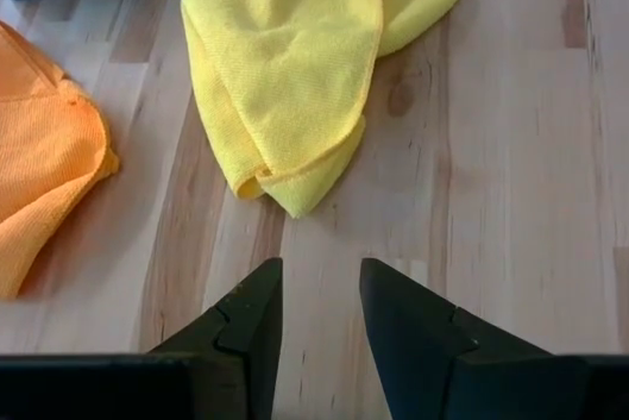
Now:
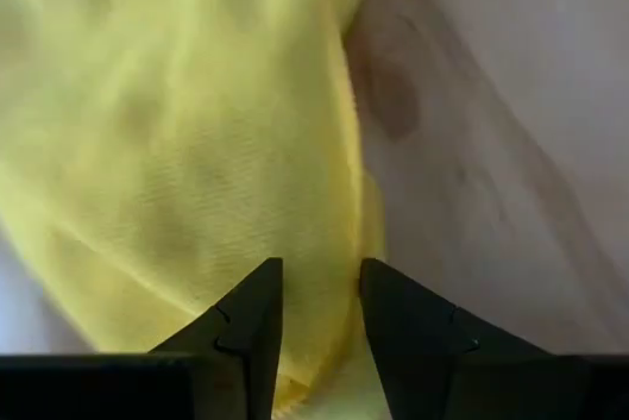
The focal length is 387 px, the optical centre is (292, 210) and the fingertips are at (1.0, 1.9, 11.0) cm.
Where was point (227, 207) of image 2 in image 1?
[288, 102]
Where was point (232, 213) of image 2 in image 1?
[289, 106]
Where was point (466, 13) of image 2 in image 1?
[458, 75]
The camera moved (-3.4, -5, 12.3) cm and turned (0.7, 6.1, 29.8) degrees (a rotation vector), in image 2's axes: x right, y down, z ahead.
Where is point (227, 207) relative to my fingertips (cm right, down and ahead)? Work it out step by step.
Same point in image 1: (288, 102)
Lens distortion: small
Without the rotation = (288, 102) rotated by (-0.7, -6.1, -29.8) degrees = (196, 132)
Disparity in y = 132 - 207 = -75 px
Pixels from centre = 132 - 210 = -78 px
Depth = (focal length × move down - pixels from centre × move ahead) / disparity = (387 × (-5) - (-78) × 12.3) / (-75) = (-1935 - (-959.4)) / (-75) = -975.6 / (-75) = 13.0 cm
Right of the camera = (x - centre x) × depth / focal length = (227 - 292) × 13.0 / 387 = -2.2 cm
Down from the camera = (y - centre y) × depth / focal length = (207 - 210) × 13.0 / 387 = -0.1 cm
Offset = (right, down, depth) - fingertips = (-2.2, -0.1, 13.0) - (1.0, 1.9, 11.0) = (-3.2, -2.0, 2.0) cm
Between the fingers? no
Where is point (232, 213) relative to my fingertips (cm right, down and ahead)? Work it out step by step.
Same point in image 1: (289, 106)
Lens distortion: small
Without the rotation = (289, 106) rotated by (-0.7, -6.1, -29.8) degrees = (199, 135)
Disparity in y = 135 - 213 = -78 px
Pixels from centre = 135 - 210 = -75 px
Depth = (focal length × move down - pixels from centre × move ahead) / disparity = (387 × (-5) - (-75) × 12.3) / (-78) = (-1935 - (-922.5)) / (-78) = -1012.5 / (-78) = 13.0 cm
Right of the camera = (x - centre x) × depth / focal length = (232 - 292) × 13.0 / 387 = -2.0 cm
Down from the camera = (y - centre y) × depth / focal length = (213 - 210) × 13.0 / 387 = 0.1 cm
Offset = (right, down, depth) - fingertips = (-2.0, 0.1, 13.0) - (1.0, 1.9, 11.0) = (-3.0, -1.8, 2.0) cm
Between the fingers? no
